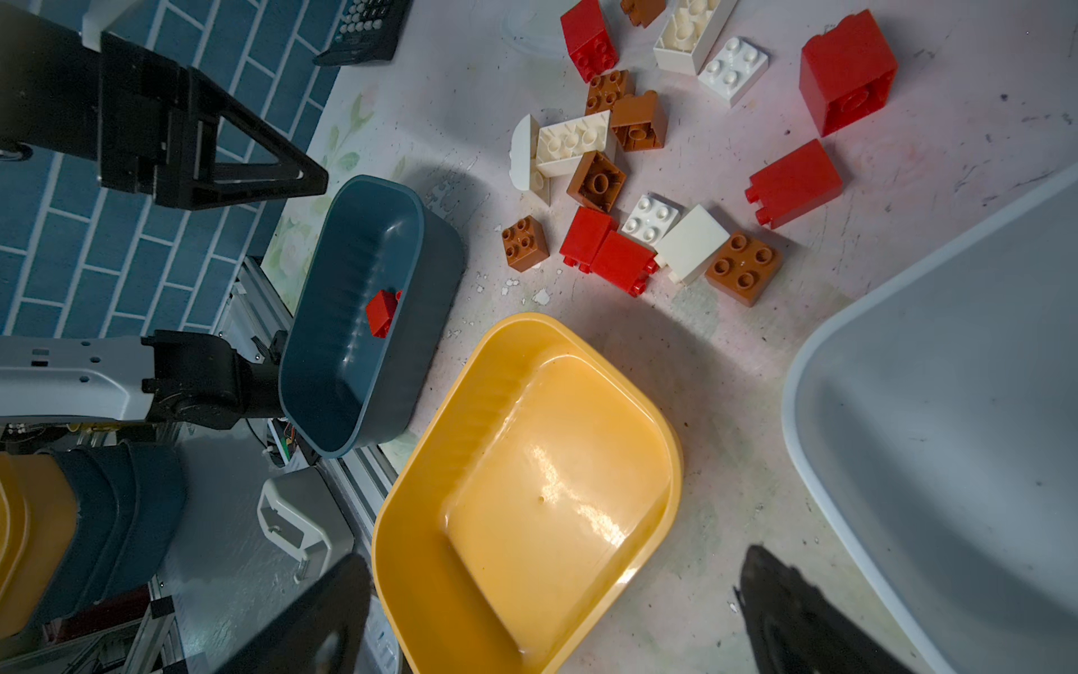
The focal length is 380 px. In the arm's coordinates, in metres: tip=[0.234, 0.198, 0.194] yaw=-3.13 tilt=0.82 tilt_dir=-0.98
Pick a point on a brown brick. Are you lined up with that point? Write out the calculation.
Brown brick: at (522, 237)
Spot straight below the gripper: (686, 481)
Offset right in the image ≈ -0.115 m
Offset up in the image ≈ 0.181 m
Image right, in the arm's axes = (cos(yaw), sin(yaw)) = (cos(-3.13), sin(-3.13)) = (-1.000, -0.012)
Image up, in the arm's axes = (-sin(yaw), cos(yaw)) = (0.012, -1.000)
Move = offset right * image right + offset up * image up = -0.115 * (-1.000, -0.012) + 0.181 * (0.012, -1.000) = (0.117, -0.180) m
Target = tip + move = (0.234, 0.198) + (0.117, -0.180) = (0.351, 0.018) m
Length of the move = sqrt(0.117^2 + (-0.180)^2) = 0.215 m
Lined up (within 0.02 m)? 0.215 >= 0.02, so no
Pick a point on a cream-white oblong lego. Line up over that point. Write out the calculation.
Cream-white oblong lego: at (735, 68)
Spot straight below the gripper: (686, 481)
Offset right in the image ≈ 0.054 m
Offset up in the image ≈ 0.257 m
Image right, in the arm's axes = (cos(yaw), sin(yaw)) = (cos(-3.13), sin(-3.13)) = (-1.000, -0.012)
Image up, in the arm's axes = (-sin(yaw), cos(yaw)) = (0.012, -1.000)
Move = offset right * image right + offset up * image up = 0.054 * (-1.000, -0.012) + 0.257 * (0.012, -1.000) = (-0.051, -0.258) m
Target = tip + move = (0.234, 0.198) + (-0.051, -0.258) = (0.183, -0.060) m
Length of the move = sqrt((-0.051)^2 + (-0.258)^2) = 0.263 m
Already lined up (within 0.02 m)? 0.263 >= 0.02, so no
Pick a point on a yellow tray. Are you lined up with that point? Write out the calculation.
Yellow tray: at (529, 509)
Spot straight below the gripper: (686, 481)
Offset right in the image ≈ -0.121 m
Offset up in the image ≈ -0.027 m
Image right, in the arm's axes = (cos(yaw), sin(yaw)) = (cos(-3.13), sin(-3.13)) = (-1.000, -0.012)
Image up, in the arm's axes = (-sin(yaw), cos(yaw)) = (0.012, -1.000)
Move = offset right * image right + offset up * image up = -0.121 * (-1.000, -0.012) + (-0.027) * (0.012, -1.000) = (0.121, 0.028) m
Target = tip + move = (0.234, 0.198) + (0.121, 0.028) = (0.355, 0.226) m
Length of the move = sqrt(0.121^2 + 0.028^2) = 0.124 m
Lined up (within 0.02 m)? 0.124 >= 0.02, so no
